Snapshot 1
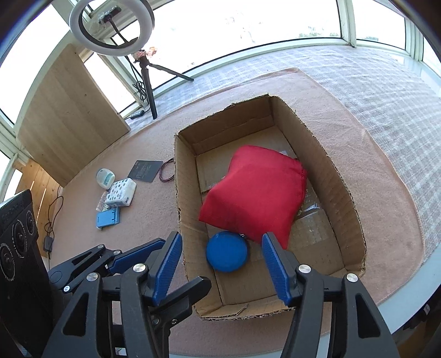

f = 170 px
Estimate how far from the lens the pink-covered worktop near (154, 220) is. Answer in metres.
0.275 metres

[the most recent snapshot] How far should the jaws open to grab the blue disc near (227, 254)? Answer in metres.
0.051 metres

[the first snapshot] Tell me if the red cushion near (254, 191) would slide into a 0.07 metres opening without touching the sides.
No

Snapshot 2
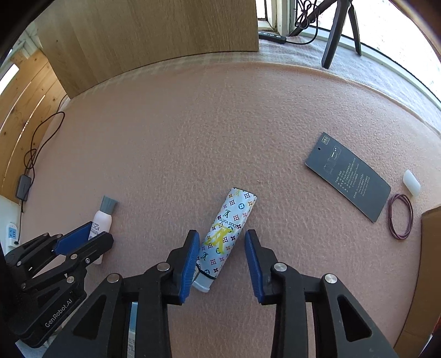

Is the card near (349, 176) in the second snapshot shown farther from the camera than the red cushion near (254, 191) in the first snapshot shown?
No

